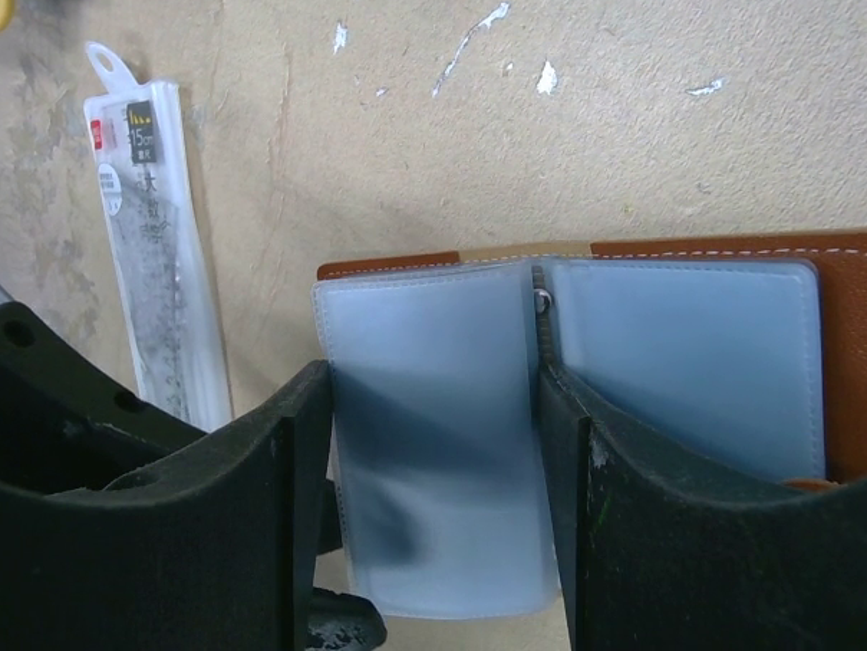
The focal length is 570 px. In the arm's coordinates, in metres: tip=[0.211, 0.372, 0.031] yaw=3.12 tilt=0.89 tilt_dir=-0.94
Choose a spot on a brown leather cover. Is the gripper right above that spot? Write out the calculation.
Brown leather cover: pixel (853, 262)
Spot straight below the gripper: (438, 373)
Error right in the picture ≈ 0.085 m
Error up in the picture ≈ 0.035 m
Picture right, in the arm's axes = (cos(yaw), sin(yaw)) = (cos(3.12), sin(3.12)) = (-1.000, 0.022)
Picture up, in the arm's axes = (-sin(yaw), cos(yaw)) = (-0.022, -1.000)
Move = error right · picture right + error up · picture up = 0.085 · (-1.000, 0.022) + 0.035 · (-0.022, -1.000) = (-0.086, -0.033) m
New position = tip + move = (0.211, 0.372) + (-0.086, -0.033) = (0.125, 0.339) m
Distance to move = √((-0.086)² + (-0.033)²) = 0.092 m
Lined up (within 0.02 m)? 0.092 ≥ 0.02, so no
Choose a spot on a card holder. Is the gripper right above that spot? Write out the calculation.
Card holder: pixel (431, 352)
Spot straight below the gripper: (438, 373)
Error right in the picture ≈ 0.005 m
Error up in the picture ≈ 0.009 m
Picture right, in the arm's axes = (cos(yaw), sin(yaw)) = (cos(3.12), sin(3.12)) = (-1.000, 0.022)
Picture up, in the arm's axes = (-sin(yaw), cos(yaw)) = (-0.022, -1.000)
Move = error right · picture right + error up · picture up = 0.005 · (-1.000, 0.022) + 0.009 · (-0.022, -1.000) = (-0.005, -0.009) m
New position = tip + move = (0.211, 0.372) + (-0.005, -0.009) = (0.206, 0.363) m
Distance to move = √((-0.005)² + (-0.009)²) = 0.010 m
Lined up (within 0.02 m)? 0.010 < 0.02, so yes
